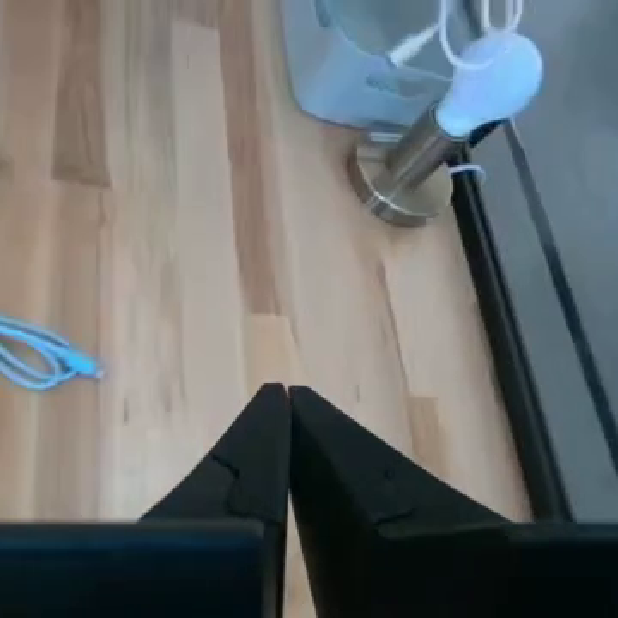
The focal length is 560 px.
hand lateral shift for the white bulb located at column 495, row 88 - 169 millimeters to the right
wrist frame vert delta from the tool axis to the white bulb located at column 495, row 88 - 66 millimeters up
fingertips to the white bulb located at column 495, row 88 along approach axis - 320 millimeters
